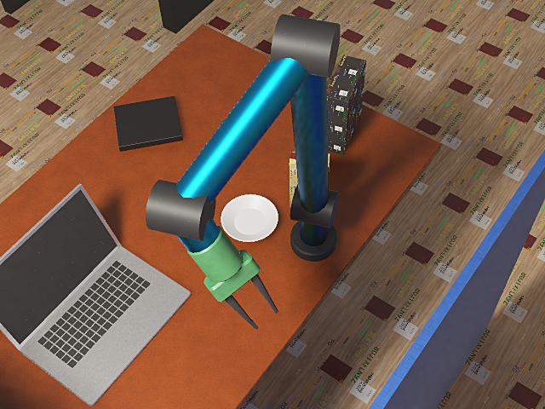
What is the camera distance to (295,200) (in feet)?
5.700

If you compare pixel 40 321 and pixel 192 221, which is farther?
pixel 40 321

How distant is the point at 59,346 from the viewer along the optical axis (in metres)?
1.746

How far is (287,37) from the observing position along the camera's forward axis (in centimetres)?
120.5

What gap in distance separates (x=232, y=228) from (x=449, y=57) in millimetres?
1818

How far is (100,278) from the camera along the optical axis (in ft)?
6.055

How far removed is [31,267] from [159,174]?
456 millimetres

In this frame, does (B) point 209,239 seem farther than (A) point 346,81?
No

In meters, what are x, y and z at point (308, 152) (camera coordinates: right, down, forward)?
(0.070, -0.101, 1.485)

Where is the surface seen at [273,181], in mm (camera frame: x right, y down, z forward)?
(3, -61, 2015)

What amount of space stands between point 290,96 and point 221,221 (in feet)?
2.381

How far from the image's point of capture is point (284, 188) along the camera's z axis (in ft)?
6.562

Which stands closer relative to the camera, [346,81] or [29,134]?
[346,81]

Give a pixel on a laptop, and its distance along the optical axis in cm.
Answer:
(82,298), 181.5 cm

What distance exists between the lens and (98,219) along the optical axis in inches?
71.87

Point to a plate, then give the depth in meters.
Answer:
[249, 218], 1.944 meters

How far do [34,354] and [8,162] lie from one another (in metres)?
1.530

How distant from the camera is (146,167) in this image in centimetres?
205.3

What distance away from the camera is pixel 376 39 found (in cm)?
343.4
